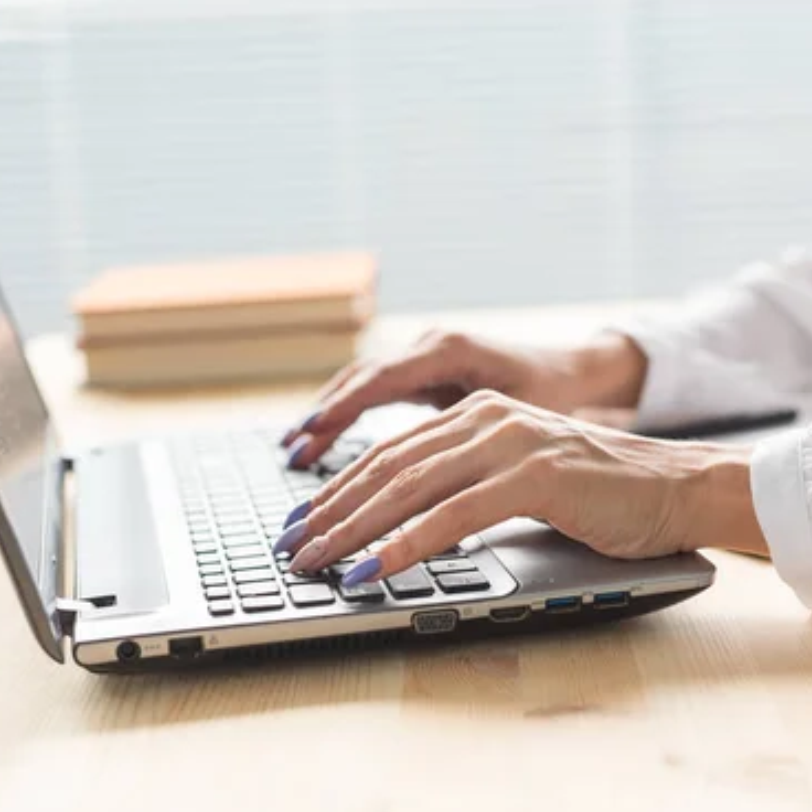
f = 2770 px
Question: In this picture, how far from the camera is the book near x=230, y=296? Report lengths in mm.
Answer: 1574

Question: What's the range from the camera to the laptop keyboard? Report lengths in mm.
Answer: 1112

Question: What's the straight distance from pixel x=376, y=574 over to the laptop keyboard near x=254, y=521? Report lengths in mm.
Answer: 128

